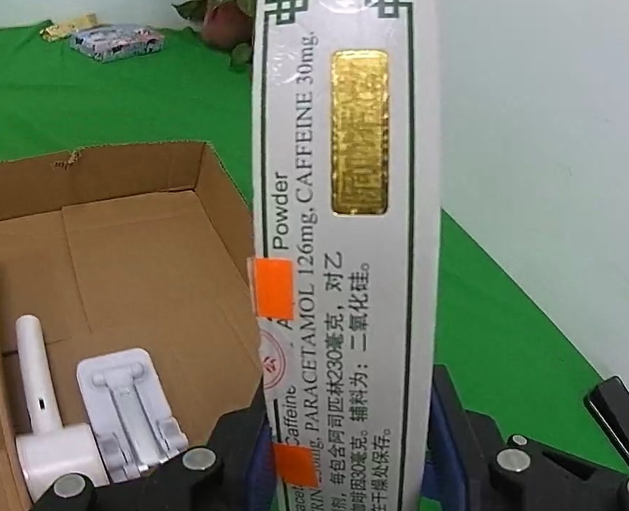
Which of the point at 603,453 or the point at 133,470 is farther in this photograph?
the point at 603,453

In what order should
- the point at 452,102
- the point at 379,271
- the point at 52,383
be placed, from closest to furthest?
the point at 379,271 < the point at 52,383 < the point at 452,102

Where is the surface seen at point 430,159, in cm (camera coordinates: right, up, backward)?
(2.0, 1.7, -7.3)

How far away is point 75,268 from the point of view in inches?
15.69

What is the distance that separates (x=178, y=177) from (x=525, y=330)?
0.517 m

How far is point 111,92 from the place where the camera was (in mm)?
683

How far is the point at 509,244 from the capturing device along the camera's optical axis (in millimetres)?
654

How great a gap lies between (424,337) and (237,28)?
1031 millimetres

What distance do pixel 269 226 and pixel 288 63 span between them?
3.0cm

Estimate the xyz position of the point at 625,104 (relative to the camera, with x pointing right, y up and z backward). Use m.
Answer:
(0.414, 0.208, -0.461)

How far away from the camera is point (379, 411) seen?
0.084 metres

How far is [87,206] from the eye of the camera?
0.457 metres

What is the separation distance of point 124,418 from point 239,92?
2.299ft

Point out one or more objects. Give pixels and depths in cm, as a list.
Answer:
- white medicine box [346, 222]: 7.8 cm
- open cardboard box [138, 193]: 49.6 cm
- green cloth [66, 100]: 62.0 cm
- small patterned packet [116, 41]: 78.2 cm
- white folding stand [130, 408]: 30.3 cm

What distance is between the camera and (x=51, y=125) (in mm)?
563

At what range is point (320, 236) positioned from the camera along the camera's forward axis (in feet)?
0.261

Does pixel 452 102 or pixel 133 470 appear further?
pixel 452 102

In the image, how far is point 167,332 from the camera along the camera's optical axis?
38.9 cm
